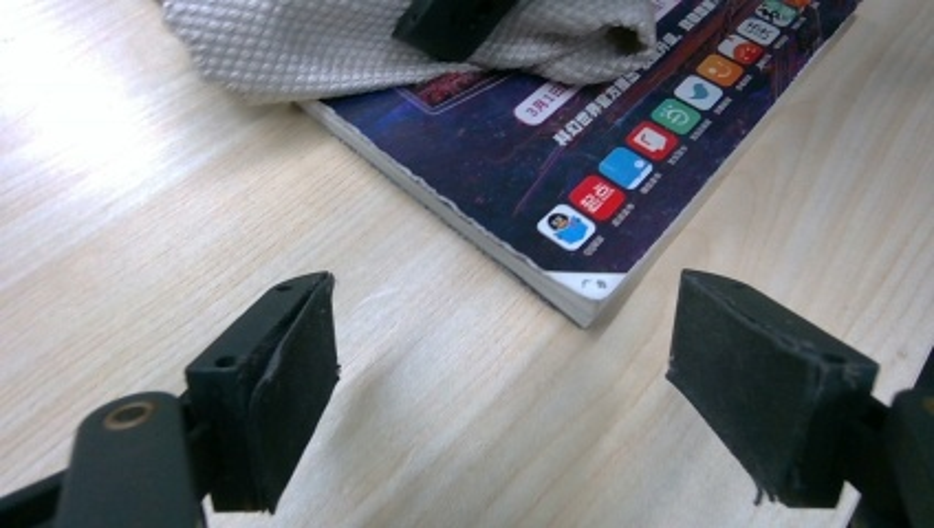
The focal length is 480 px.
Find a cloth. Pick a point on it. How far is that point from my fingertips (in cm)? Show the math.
Where the fingertips would meet: at (507, 296), depth ≈ 11.4 cm
Cloth: at (287, 49), depth ≈ 13.9 cm
Forward = object depth - fingertip depth = 13.9 - 11.4 = 2.5 cm
Right of the fingertips ≈ -6.2 cm
Down from the fingertips ≈ -7.0 cm
Total distance = √(forward² + right² + down²) = √(2.5² + (-6.2)² + (-7.0)²) = 9.7 cm
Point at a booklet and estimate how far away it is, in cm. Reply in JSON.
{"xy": [565, 170], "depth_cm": 14.1}
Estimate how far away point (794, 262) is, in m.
0.136
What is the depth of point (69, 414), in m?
0.114
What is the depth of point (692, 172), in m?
0.141
